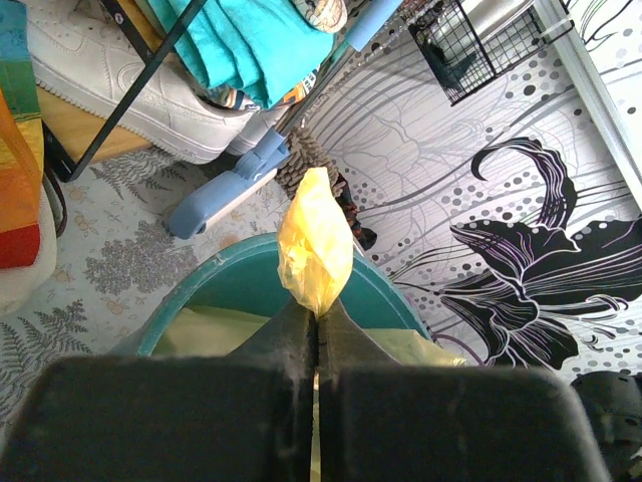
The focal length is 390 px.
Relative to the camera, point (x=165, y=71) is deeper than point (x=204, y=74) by 105 mm.
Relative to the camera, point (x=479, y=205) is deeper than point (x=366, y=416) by 687 mm.
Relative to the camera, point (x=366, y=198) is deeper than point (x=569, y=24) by 301 mm.
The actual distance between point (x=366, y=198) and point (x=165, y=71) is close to 498 mm.
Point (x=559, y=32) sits 536 mm from the camera.
